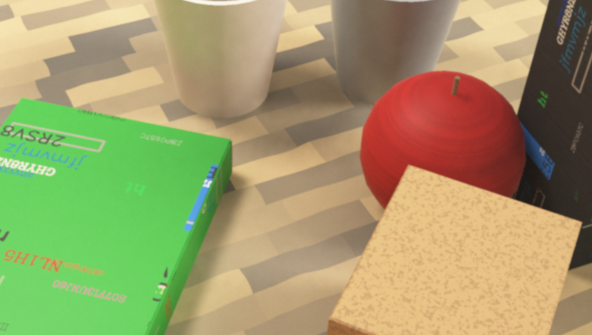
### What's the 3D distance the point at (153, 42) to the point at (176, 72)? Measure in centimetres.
About 7.1 cm

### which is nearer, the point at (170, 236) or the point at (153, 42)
The point at (170, 236)

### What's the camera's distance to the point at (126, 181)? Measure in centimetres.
About 46.8 cm

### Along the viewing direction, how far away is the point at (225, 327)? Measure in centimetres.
About 43.6 cm

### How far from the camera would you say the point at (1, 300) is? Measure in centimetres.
About 41.3 cm

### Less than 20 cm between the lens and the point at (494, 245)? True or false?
False

